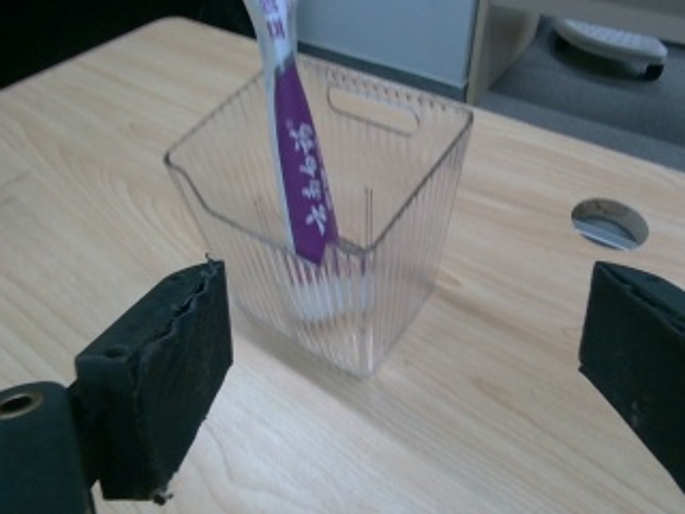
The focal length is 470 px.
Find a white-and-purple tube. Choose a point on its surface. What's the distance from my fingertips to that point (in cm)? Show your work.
Where the fingertips would meet: at (403, 292), depth ≈ 11.2 cm
White-and-purple tube: at (307, 202), depth ≈ 22.7 cm
Forward = object depth - fingertip depth = 22.7 - 11.2 = 11.5 cm
Right of the fingertips ≈ -3.8 cm
Down from the fingertips ≈ -3.6 cm
Distance = sqrt(forward^2 + right^2 + down^2) = sqrt(11.5^2 + (-3.8)^2 + (-3.6)^2) = 12.6 cm
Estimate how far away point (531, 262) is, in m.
0.295
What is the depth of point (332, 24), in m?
1.576
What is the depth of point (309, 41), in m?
1.677
